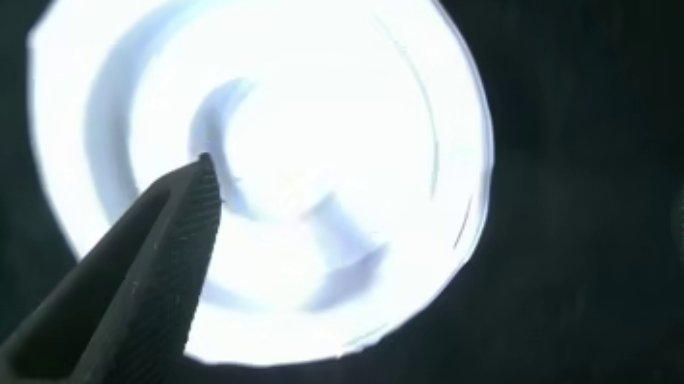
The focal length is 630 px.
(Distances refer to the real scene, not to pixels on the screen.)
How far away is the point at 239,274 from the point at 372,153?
0.049 m

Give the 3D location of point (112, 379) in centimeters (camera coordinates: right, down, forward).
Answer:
(-2.9, 2.4, 8.2)

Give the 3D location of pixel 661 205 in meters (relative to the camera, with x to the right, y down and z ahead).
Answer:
(0.084, 0.004, 0.158)

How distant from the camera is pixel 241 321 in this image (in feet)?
0.540

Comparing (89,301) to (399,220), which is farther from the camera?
(399,220)

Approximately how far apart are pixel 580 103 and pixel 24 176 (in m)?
0.155

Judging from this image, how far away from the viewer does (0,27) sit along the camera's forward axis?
0.177m

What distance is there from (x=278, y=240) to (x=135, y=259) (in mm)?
71

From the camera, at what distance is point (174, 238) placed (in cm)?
10.5

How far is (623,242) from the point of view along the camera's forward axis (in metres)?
0.161

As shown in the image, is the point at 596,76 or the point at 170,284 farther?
the point at 596,76

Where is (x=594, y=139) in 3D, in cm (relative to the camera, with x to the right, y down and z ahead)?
(6.5, -1.3, 15.7)

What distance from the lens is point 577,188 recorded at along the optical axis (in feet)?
0.525

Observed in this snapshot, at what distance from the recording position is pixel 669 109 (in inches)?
6.01

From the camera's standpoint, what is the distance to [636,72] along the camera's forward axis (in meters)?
0.152

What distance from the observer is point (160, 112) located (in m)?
0.166

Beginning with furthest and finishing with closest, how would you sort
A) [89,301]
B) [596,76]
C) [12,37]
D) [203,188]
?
[12,37] → [596,76] → [203,188] → [89,301]

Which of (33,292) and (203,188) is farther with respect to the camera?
(33,292)

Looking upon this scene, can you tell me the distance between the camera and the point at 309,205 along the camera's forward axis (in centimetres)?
16.5

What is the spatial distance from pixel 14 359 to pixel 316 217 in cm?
9.2

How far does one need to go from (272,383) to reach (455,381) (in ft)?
0.179

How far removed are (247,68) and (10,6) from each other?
2.71 inches

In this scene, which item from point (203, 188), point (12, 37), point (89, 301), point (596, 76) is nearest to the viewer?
point (89, 301)
